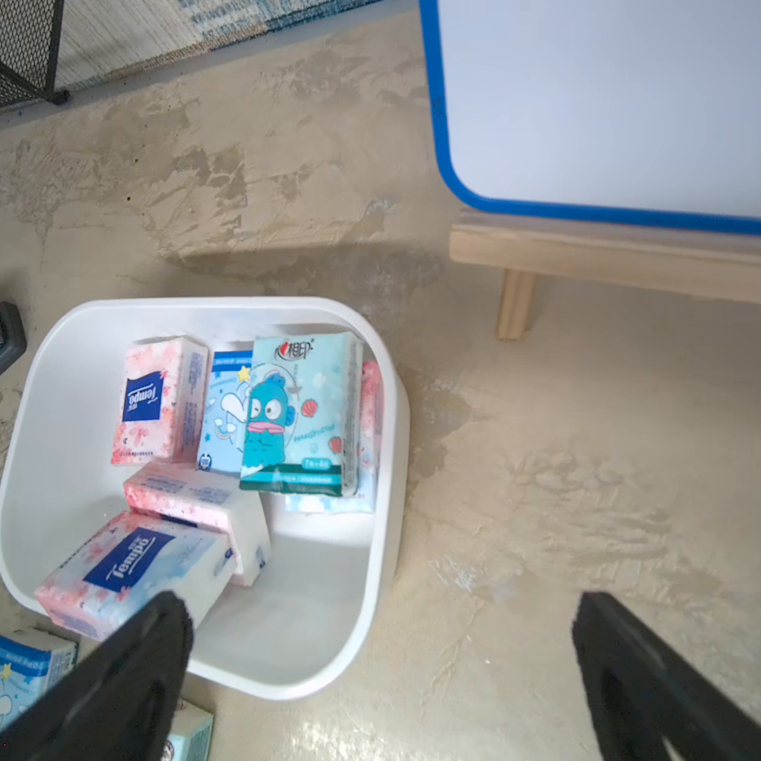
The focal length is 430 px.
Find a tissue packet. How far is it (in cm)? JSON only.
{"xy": [301, 453], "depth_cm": 20.1}
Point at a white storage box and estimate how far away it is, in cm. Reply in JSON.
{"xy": [280, 635], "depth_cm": 21.0}
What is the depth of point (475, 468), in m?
0.231
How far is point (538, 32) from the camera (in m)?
0.118
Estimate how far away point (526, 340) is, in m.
0.235
